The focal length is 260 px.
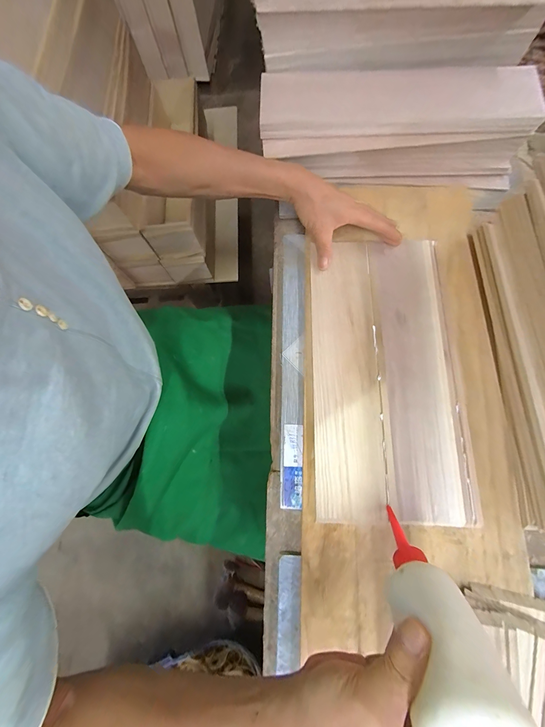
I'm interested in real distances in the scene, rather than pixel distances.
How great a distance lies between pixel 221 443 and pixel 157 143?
0.425 meters

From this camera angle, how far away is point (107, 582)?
91.4 cm

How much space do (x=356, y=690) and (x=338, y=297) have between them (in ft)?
1.205

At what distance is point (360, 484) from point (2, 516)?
0.320 metres

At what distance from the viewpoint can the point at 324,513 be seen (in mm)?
307

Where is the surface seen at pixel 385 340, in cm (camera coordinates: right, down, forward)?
(15.4, -3.2, 35.5)

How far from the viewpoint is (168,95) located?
1.976 ft

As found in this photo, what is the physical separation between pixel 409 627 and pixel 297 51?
64.1 centimetres

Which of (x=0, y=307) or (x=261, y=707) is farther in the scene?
(x=261, y=707)

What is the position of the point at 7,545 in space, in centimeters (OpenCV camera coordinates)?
(-17.0, 11.7, 16.7)

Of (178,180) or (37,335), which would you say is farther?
(178,180)

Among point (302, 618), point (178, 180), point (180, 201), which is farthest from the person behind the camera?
point (180, 201)

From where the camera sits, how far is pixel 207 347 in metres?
0.441

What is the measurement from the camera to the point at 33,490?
0.589ft

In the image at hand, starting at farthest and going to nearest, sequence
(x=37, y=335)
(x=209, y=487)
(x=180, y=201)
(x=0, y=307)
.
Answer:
(x=180, y=201), (x=209, y=487), (x=37, y=335), (x=0, y=307)

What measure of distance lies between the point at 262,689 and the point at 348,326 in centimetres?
36.3

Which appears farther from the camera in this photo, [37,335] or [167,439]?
[167,439]

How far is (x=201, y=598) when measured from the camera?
92.1cm

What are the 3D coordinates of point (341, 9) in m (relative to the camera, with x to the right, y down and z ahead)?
(0.084, -0.430, 0.317)

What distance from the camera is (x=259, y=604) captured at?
0.836m

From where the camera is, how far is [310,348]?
14.28 inches

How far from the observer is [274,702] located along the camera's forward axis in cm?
19.0

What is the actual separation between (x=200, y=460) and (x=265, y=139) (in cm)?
49.3
